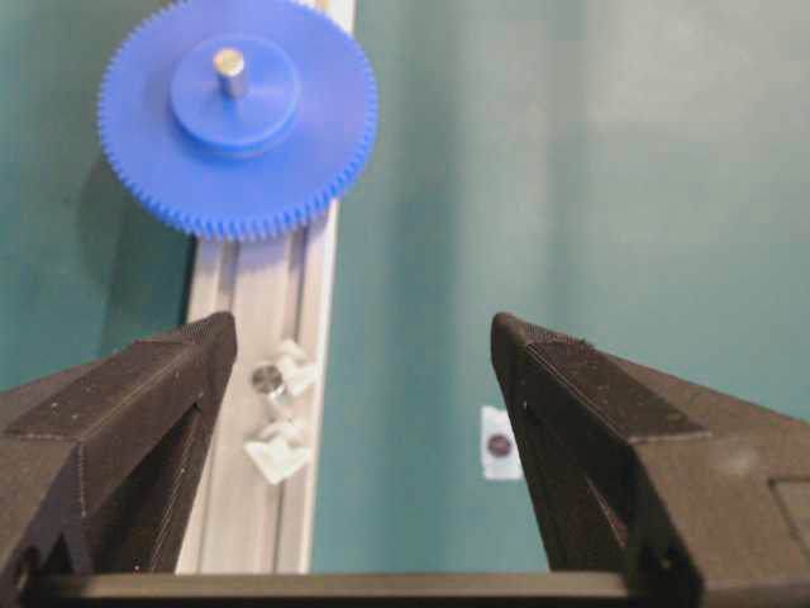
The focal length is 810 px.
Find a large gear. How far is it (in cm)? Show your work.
Pixel: (238, 152)
Edge pixels: (98, 119), (376, 119)
Apparent size = 376 - 98 = 278 px
Actual size ~ 11.8 cm
Distance = focal length * actual size / apparent size = 810 * 11.8 / 278 = 34.4 cm
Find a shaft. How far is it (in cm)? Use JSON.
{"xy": [230, 70], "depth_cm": 31.8}
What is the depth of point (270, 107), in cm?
33.1
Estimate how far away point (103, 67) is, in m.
0.403
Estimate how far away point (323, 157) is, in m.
0.337
